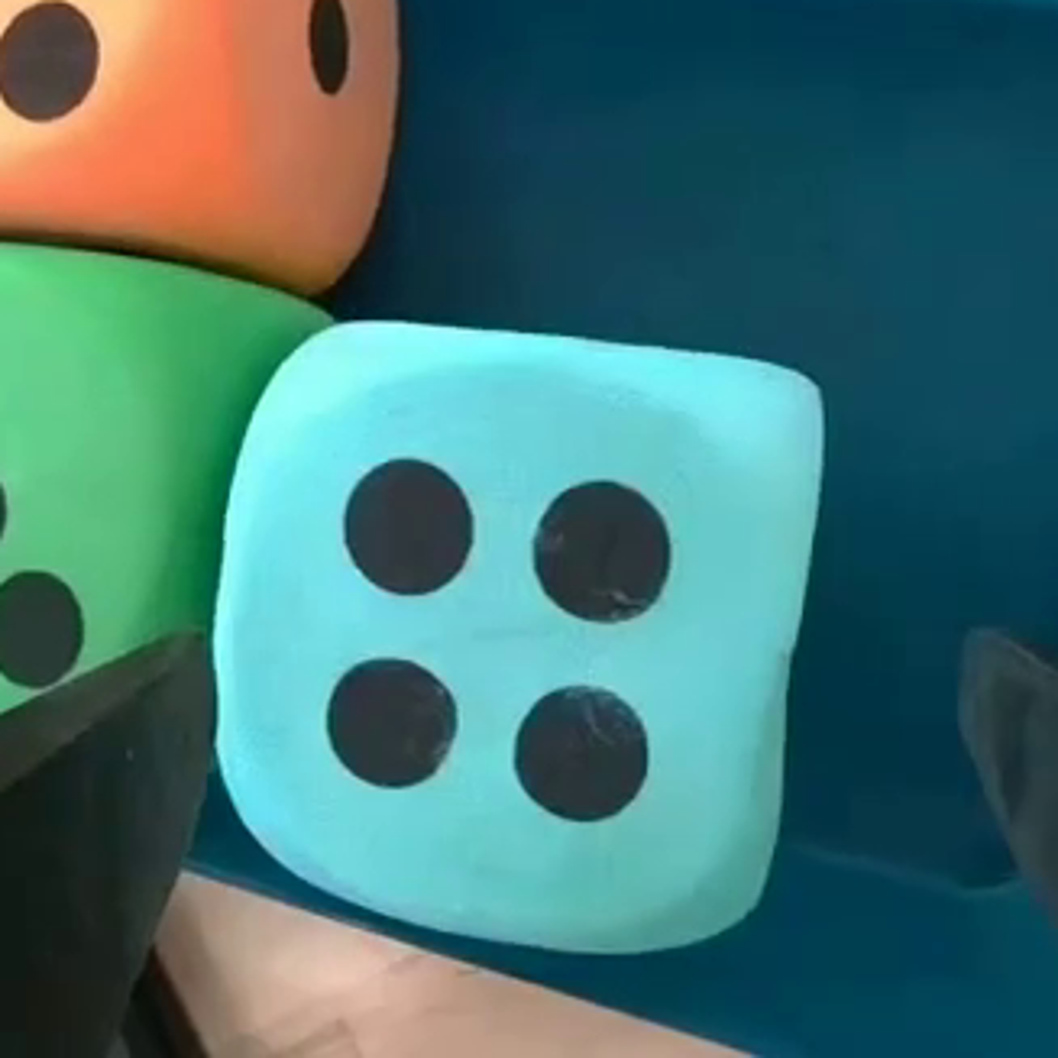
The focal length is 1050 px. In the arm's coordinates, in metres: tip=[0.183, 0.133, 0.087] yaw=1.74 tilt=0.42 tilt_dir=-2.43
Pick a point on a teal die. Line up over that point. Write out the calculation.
Teal die: at (512, 639)
Spot straight below the gripper: (616, 645)
Error right in the image ≈ -0.012 m
Error up in the image ≈ 0.000 m
Image right, in the arm's axes = (cos(yaw), sin(yaw)) = (cos(1.74), sin(1.74)) = (-0.168, 0.986)
Image up, in the arm's axes = (-sin(yaw), cos(yaw)) = (-0.986, -0.168)
Move = error right × image right + error up × image up = -0.012 × (-0.168, 0.986) + 0.000 × (-0.986, -0.168) = (0.002, -0.012) m
New position = tip + move = (0.183, 0.133) + (0.002, -0.012) = (0.185, 0.121) m
Length of the move = √(0.002² + (-0.012)²) = 0.012 m
Lined up already (within 0.02 m)? 0.012 < 0.02, so yes
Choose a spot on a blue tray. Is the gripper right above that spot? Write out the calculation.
Blue tray: at (1011, 279)
Spot straight below the gripper: (616, 645)
Error right in the image ≈ 0.064 m
Error up in the image ≈ 0.057 m
Image right, in the arm's axes = (cos(yaw), sin(yaw)) = (cos(1.74), sin(1.74)) = (-0.168, 0.986)
Image up, in the arm's axes = (-sin(yaw), cos(yaw)) = (-0.986, -0.168)
Move = error right × image right + error up × image up = 0.064 × (-0.168, 0.986) + 0.057 × (-0.986, -0.168) = (-0.067, 0.054) m
New position = tip + move = (0.183, 0.133) + (-0.067, 0.054) = (0.116, 0.187) m
Length of the move = √((-0.067)² + 0.054²) = 0.086 m
Lined up (within 0.02 m)? 0.086 ≥ 0.02, so no
